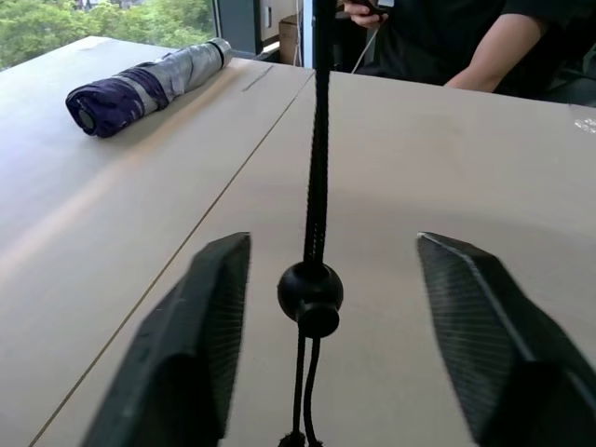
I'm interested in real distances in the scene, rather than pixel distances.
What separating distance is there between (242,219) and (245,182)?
49mm

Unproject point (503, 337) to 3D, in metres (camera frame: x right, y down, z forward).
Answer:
(0.035, 0.019, 0.062)

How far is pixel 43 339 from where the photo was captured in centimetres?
21.8

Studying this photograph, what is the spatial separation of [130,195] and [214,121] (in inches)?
5.79

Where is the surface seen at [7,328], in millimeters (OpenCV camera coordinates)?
(-179, 64, 223)

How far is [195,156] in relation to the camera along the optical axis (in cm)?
36.1

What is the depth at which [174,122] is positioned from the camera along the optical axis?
0.409 meters

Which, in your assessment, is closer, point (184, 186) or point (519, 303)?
point (519, 303)

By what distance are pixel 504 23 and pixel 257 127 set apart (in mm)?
650

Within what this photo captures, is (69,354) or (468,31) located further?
(468,31)

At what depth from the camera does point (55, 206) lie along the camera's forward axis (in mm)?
301

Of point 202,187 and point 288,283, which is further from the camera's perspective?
point 202,187

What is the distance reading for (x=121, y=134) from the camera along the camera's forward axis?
0.383 meters

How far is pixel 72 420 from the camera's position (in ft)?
0.607

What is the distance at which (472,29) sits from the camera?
81.0cm

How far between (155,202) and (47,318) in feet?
0.382

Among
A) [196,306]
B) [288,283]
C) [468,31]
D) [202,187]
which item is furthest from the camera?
[468,31]

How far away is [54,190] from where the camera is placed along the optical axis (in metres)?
0.315

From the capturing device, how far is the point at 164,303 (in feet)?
0.224

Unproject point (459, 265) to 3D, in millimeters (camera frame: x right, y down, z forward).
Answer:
(35, 9, 80)

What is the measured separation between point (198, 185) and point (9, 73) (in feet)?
1.229

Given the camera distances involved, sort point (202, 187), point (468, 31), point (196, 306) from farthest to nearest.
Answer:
1. point (468, 31)
2. point (202, 187)
3. point (196, 306)

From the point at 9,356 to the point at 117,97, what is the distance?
0.805ft
